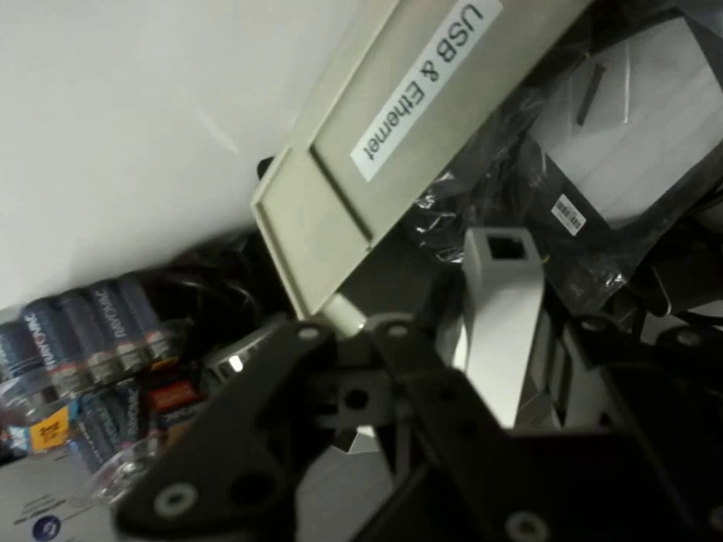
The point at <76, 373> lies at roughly 27.9 centimeters from the camera.
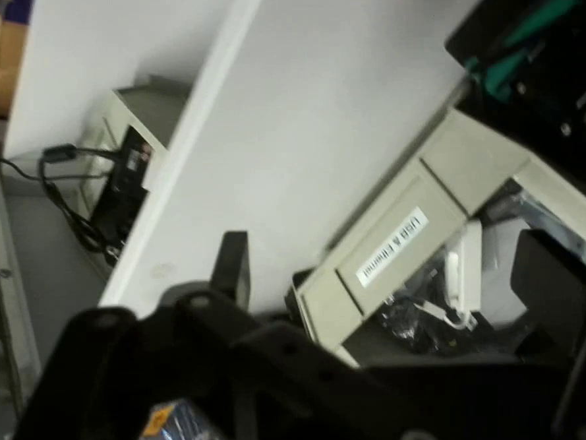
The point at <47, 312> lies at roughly 53.3 centimeters from the camera.
